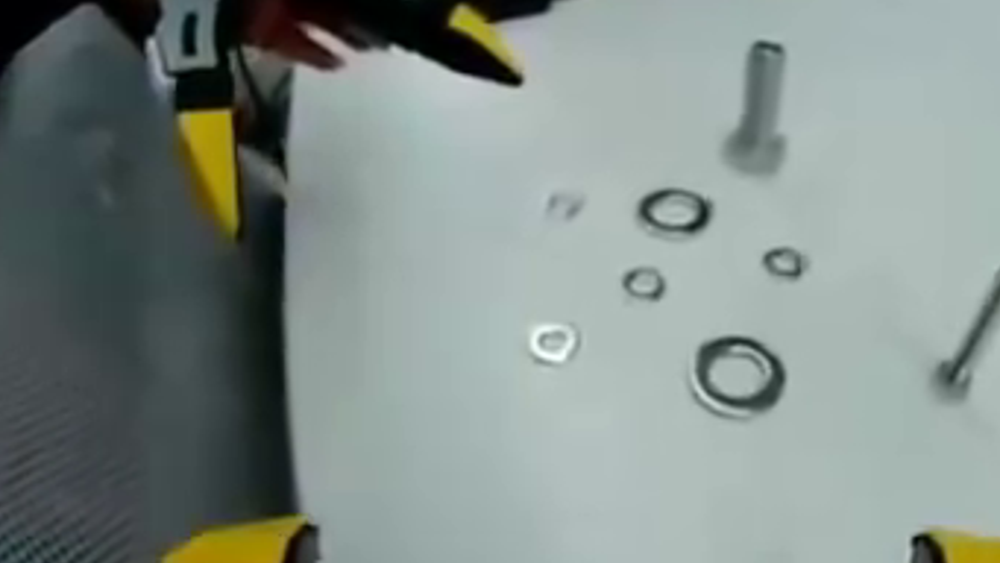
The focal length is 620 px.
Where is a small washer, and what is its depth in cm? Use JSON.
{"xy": [725, 350], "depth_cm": 23.5}
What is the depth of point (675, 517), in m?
0.186
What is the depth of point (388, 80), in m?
0.427
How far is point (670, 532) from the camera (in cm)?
18.3
